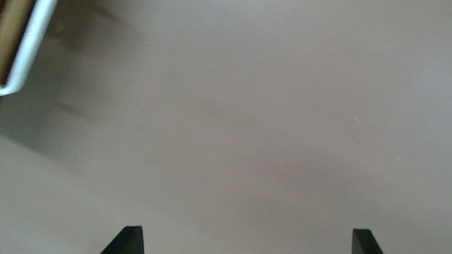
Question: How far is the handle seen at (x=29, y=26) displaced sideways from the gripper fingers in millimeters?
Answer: left by 284 mm

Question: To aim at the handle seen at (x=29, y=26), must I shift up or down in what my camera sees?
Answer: up

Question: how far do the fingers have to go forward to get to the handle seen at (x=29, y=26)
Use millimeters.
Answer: 283 mm

